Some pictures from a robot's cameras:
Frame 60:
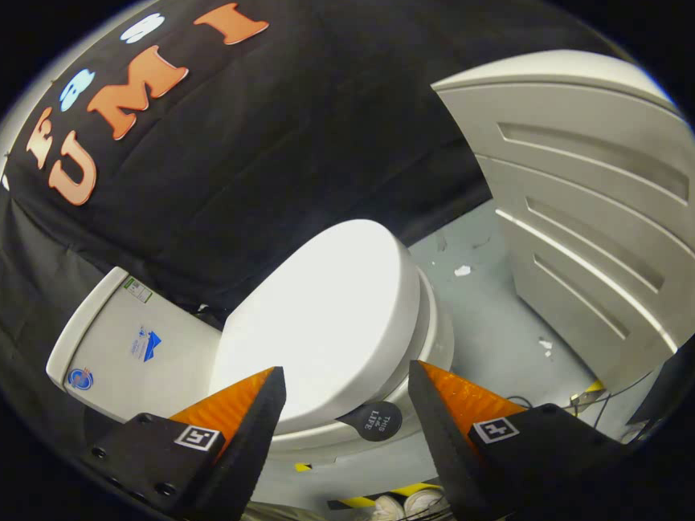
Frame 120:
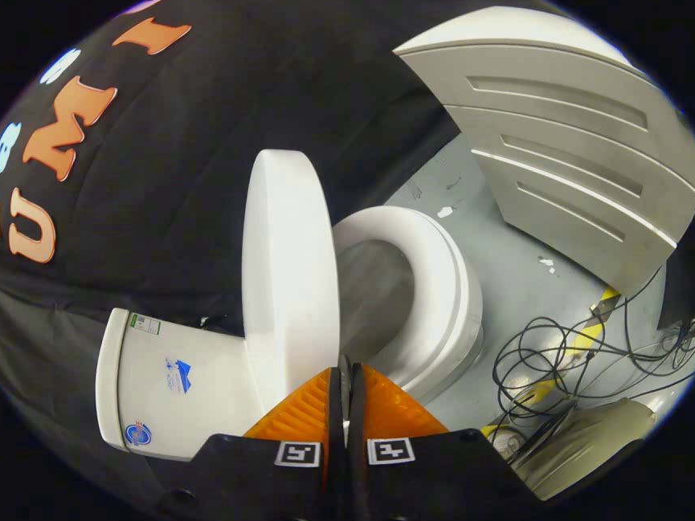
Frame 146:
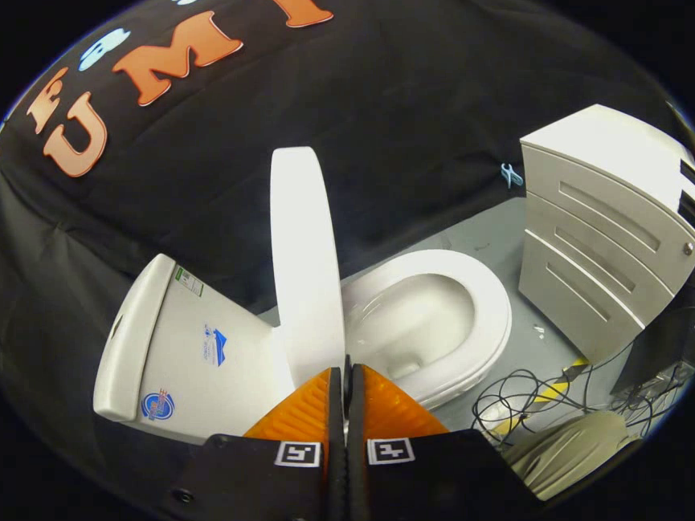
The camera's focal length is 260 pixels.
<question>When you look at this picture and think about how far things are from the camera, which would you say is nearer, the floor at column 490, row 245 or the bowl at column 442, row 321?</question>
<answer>the bowl</answer>
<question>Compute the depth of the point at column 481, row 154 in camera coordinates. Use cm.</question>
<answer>97.0 cm, roughly.</answer>
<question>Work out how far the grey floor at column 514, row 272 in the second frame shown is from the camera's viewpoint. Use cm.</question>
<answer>The depth is 61.7 cm.</answer>
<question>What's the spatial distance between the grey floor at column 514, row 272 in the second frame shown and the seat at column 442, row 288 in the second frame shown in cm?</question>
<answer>About 47.2 cm apart.</answer>
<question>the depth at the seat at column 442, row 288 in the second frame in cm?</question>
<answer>It's 29.5 cm away.</answer>
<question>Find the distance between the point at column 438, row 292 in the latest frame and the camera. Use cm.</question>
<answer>The camera is 55.9 cm from the point at column 438, row 292 in the latest frame.</answer>
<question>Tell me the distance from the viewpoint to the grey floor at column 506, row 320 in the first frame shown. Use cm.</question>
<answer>Roughly 60.4 cm from the viewpoint.</answer>
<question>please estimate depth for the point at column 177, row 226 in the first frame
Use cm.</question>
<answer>I'd say 88.2 cm.</answer>
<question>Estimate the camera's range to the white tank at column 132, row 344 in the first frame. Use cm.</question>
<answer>Roughly 36.1 cm from the viewpoint.</answer>
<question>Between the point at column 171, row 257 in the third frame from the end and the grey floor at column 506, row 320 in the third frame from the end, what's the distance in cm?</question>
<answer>Straight line: 126.0 cm.</answer>
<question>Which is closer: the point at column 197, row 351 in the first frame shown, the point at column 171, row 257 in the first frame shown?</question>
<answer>The point at column 197, row 351 in the first frame shown sits closer.</answer>
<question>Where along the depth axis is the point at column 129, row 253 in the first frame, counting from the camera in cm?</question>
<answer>Somewhere near 89.9 cm.</answer>
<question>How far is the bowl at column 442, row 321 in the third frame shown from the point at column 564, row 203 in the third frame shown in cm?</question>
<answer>My estimate is 40.5 cm.</answer>
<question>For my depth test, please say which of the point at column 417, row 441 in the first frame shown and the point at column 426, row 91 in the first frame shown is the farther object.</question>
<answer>The point at column 426, row 91 in the first frame shown.</answer>
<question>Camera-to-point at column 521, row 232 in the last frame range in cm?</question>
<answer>Roughly 95.8 cm from the viewpoint.</answer>
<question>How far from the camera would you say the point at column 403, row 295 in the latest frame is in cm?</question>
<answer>Estimated at 58.7 cm.</answer>
